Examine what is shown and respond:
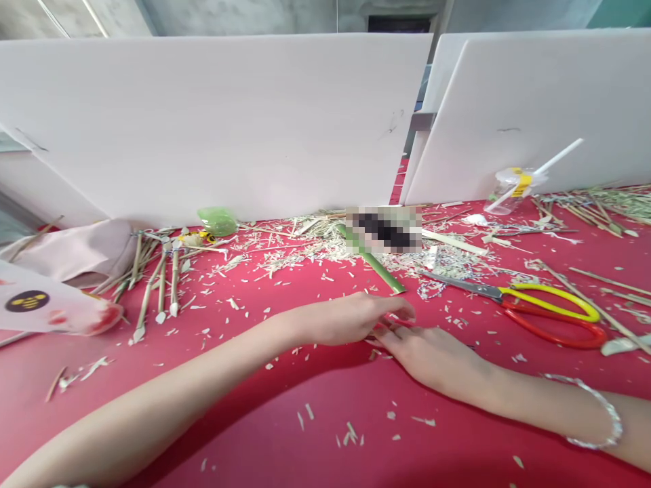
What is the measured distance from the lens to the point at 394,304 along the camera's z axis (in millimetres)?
221

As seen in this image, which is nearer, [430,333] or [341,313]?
[341,313]

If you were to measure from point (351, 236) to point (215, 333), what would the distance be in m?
0.354

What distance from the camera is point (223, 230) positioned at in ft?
1.670

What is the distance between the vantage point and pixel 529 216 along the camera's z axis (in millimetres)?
518

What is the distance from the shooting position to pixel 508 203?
533 mm

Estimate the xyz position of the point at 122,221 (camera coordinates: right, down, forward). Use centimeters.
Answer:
(-44.2, -6.6, 47.2)

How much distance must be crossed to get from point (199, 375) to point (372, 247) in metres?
0.367

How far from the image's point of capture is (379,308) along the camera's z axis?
213 millimetres

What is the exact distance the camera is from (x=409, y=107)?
0.369 metres

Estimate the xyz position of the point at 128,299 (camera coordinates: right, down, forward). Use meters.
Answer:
(-0.325, 0.122, 0.358)

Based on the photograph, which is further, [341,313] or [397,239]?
[397,239]

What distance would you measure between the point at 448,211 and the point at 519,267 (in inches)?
10.10

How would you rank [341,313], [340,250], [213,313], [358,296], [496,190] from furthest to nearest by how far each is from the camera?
[496,190]
[340,250]
[213,313]
[358,296]
[341,313]

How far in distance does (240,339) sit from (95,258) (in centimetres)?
37.8

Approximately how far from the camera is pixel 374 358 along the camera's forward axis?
0.840ft

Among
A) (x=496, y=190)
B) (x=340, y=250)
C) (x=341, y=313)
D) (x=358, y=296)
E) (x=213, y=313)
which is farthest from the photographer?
(x=496, y=190)

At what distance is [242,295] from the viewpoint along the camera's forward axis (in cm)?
35.0

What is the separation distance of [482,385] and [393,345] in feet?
0.281

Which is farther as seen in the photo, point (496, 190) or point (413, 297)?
point (496, 190)

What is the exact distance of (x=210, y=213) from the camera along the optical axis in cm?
47.8

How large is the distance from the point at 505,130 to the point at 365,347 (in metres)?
0.596

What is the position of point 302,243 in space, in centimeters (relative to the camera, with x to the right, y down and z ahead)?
(-4.9, -0.3, 46.9)
